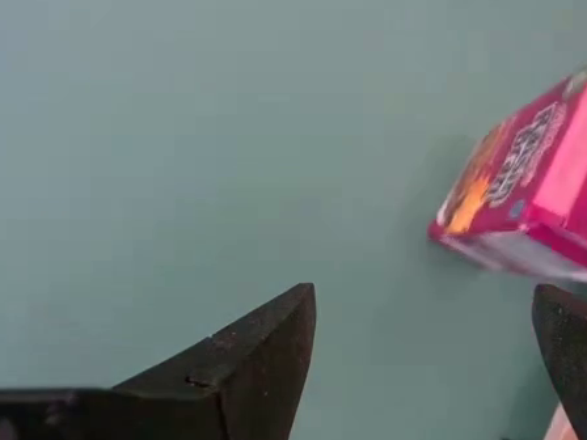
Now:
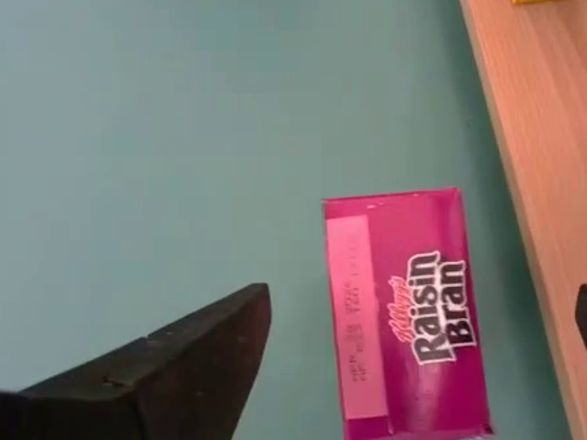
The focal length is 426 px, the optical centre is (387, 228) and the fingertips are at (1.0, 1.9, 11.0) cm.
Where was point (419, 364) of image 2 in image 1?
out of view
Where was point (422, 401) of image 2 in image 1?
out of view
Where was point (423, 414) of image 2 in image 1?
[586, 233]
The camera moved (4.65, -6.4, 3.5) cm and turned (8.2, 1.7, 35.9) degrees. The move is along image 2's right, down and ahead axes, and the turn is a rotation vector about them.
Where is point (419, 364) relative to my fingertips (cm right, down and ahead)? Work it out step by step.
In image 1: out of view, so can't triangulate
Estimated depth ≈ 10.9 cm
Right of the camera = (x - centre x) · depth / focal length = (419 - 387) · 10.9 / 426 = 0.8 cm
Down from the camera = (y - centre y) · depth / focal length = (364 - 228) · 10.9 / 426 = 3.5 cm
From the fingertips = (right, down, depth) - fingertips = (0.8, 3.5, 10.9) - (1.0, 1.9, 11.0) = (-0.2, 1.6, -0.1) cm
Between the fingers? maybe
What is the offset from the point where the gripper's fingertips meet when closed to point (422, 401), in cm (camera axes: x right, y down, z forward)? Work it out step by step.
In image 1: out of view, so can't triangulate
Estimated depth ≈ 10.7 cm
Right of the camera = (x - centre x) · depth / focal length = (422 - 387) · 10.7 / 426 = 0.9 cm
Down from the camera = (y - centre y) · depth / focal length = (401 - 228) · 10.7 / 426 = 4.3 cm
From the fingertips = (right, down, depth) - fingertips = (0.9, 4.3, 10.7) - (1.0, 1.9, 11.0) = (-0.1, 2.4, -0.3) cm
Between the fingers? no
